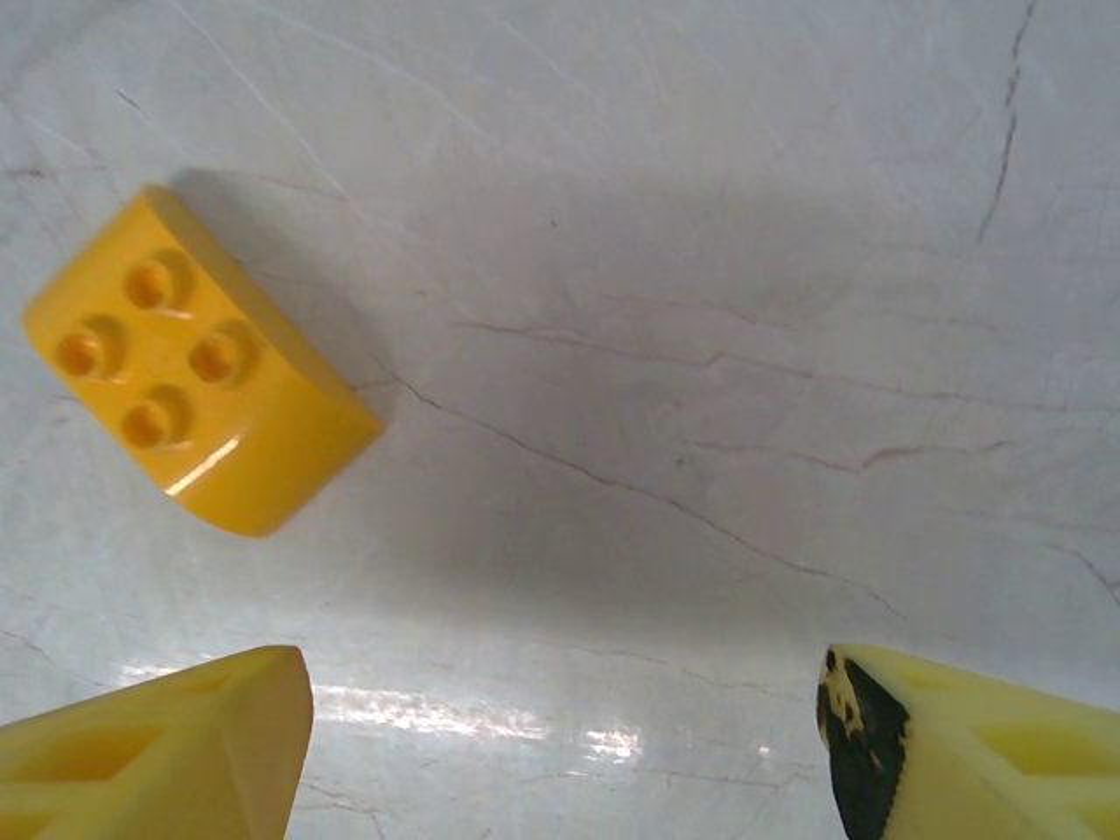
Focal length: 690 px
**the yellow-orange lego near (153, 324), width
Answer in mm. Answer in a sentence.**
I'd estimate 35 mm.

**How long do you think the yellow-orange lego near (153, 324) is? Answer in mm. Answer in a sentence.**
I'd guess 57 mm.

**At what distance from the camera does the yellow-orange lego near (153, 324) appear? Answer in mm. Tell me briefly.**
Maybe 114 mm.

